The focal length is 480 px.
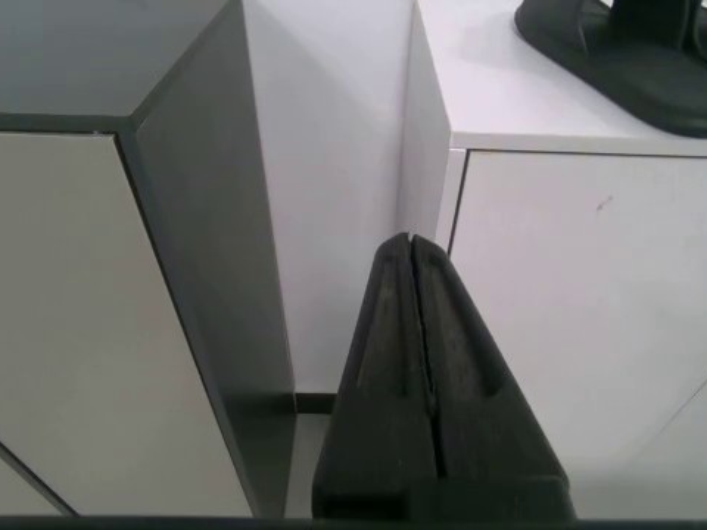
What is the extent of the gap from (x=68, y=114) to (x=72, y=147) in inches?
0.63

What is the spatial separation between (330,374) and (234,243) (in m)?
0.433

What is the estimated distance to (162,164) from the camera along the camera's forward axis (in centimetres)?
27.2

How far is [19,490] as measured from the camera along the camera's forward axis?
50.8cm

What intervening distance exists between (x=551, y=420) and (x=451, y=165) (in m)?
0.270

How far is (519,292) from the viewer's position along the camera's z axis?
0.915 ft

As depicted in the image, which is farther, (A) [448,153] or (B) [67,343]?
(B) [67,343]

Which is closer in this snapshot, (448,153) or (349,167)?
(448,153)

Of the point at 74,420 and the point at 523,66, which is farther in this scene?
the point at 74,420

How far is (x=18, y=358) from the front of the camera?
0.350m

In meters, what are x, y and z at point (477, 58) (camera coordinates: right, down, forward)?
(0.074, -0.123, 0.283)

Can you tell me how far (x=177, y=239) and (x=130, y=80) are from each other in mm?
91

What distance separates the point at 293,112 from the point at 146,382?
28.8 centimetres

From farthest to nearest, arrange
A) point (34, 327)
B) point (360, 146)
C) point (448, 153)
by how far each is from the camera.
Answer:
point (360, 146), point (34, 327), point (448, 153)

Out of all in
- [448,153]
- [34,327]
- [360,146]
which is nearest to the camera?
[448,153]

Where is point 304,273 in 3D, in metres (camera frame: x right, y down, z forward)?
(-0.063, 0.011, 0.631)

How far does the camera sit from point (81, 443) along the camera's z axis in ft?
1.428

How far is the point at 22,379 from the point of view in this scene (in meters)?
0.367

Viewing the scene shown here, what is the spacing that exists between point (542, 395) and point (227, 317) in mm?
263

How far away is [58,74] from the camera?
0.893 ft

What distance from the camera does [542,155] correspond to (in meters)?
0.222

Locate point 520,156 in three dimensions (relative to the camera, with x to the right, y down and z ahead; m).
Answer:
(0.078, -0.050, 0.221)

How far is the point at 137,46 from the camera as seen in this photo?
0.301 meters
